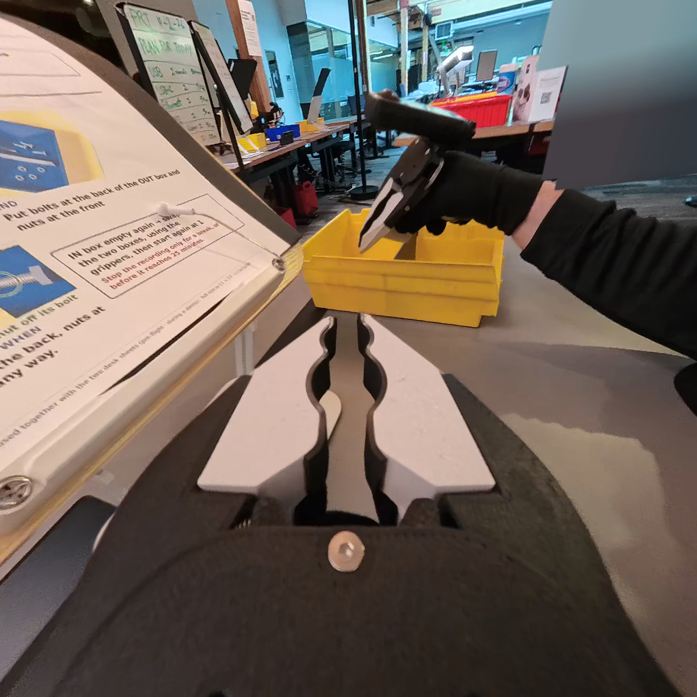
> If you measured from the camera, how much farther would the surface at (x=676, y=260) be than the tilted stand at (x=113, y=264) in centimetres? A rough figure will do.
10cm farther.
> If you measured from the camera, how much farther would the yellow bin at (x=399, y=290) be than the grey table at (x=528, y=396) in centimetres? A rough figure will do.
10cm farther.
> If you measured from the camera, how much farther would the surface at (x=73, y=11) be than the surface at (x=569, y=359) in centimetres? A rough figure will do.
443cm farther.
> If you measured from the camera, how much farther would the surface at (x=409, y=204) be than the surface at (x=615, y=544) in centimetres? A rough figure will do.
15cm farther.
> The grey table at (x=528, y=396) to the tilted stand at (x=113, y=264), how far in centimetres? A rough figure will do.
My estimate is 38cm.
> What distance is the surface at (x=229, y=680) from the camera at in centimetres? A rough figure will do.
I'd estimate 4cm.
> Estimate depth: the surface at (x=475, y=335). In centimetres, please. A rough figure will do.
The surface at (x=475, y=335) sits about 41cm away.
